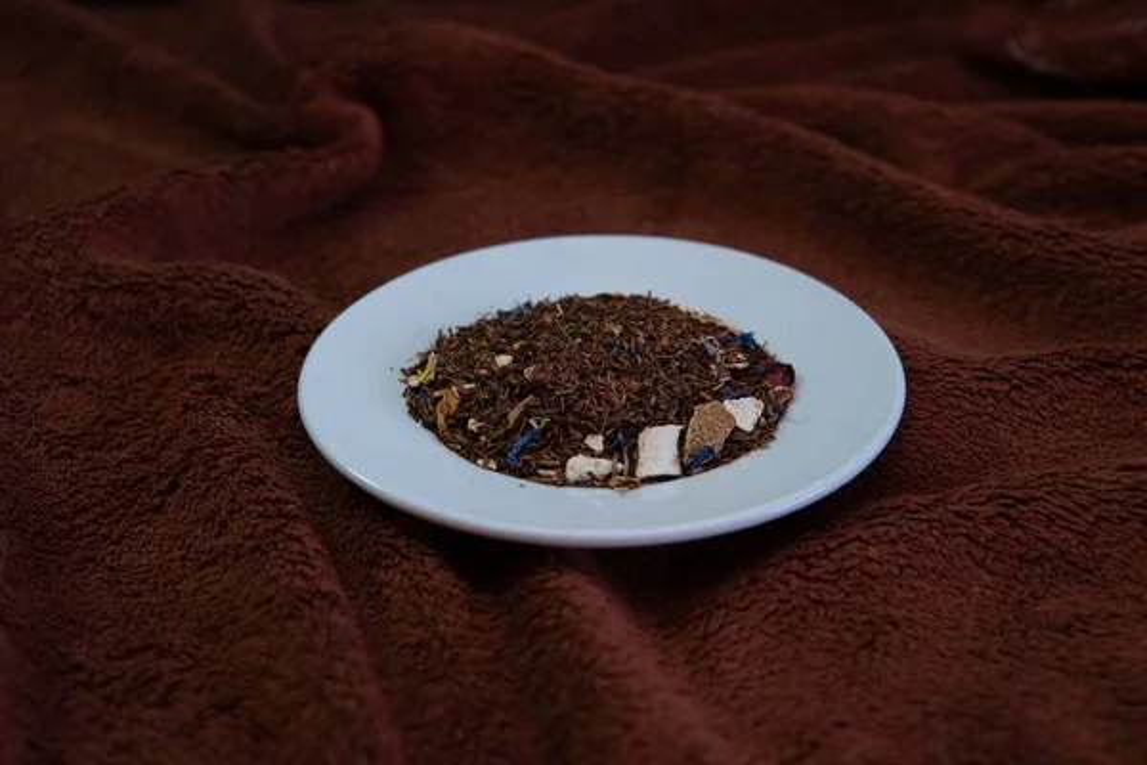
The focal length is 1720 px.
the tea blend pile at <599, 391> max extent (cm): 9.5
